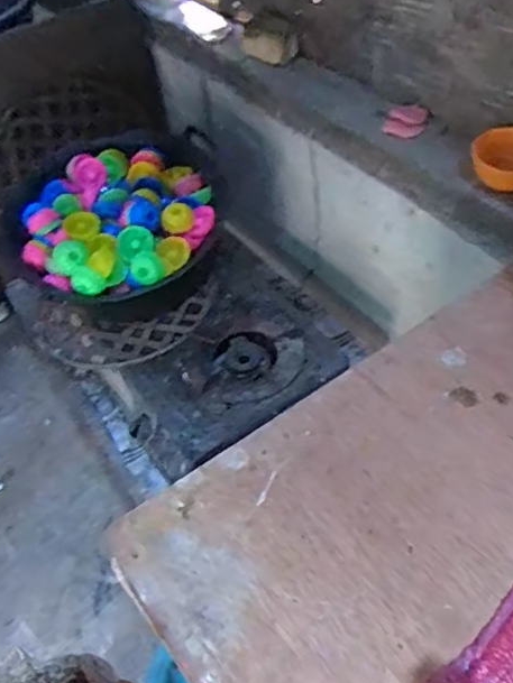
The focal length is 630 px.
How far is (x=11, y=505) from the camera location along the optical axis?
5.428 feet

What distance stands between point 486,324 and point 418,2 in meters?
0.654

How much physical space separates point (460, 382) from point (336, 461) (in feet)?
0.503

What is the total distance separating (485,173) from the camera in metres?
0.925

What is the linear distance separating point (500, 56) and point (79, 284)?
0.774m

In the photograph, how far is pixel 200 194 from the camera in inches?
46.31

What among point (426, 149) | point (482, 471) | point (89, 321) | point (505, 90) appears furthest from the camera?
point (89, 321)

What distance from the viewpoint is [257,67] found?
139.2 cm

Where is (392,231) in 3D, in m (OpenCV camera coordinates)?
(0.256, -0.207, 1.184)

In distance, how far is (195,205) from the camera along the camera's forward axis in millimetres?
1178

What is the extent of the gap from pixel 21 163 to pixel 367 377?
4.598 feet

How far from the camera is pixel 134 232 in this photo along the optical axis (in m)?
1.120

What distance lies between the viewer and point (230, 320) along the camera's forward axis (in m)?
1.252

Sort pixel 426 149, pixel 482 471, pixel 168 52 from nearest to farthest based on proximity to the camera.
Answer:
1. pixel 482 471
2. pixel 426 149
3. pixel 168 52

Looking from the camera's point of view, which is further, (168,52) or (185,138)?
(168,52)

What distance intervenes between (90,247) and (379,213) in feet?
1.766

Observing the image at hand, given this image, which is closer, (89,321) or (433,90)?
(433,90)

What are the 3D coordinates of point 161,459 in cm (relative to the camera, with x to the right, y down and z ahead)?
(-16.9, 20.9, 111.6)

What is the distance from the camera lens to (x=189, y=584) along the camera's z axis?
528mm

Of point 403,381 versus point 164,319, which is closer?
point 403,381

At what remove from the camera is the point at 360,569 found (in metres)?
0.527

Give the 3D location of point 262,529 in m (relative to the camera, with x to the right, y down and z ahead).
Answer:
(0.005, 0.166, 0.553)

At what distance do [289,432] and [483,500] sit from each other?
0.185m
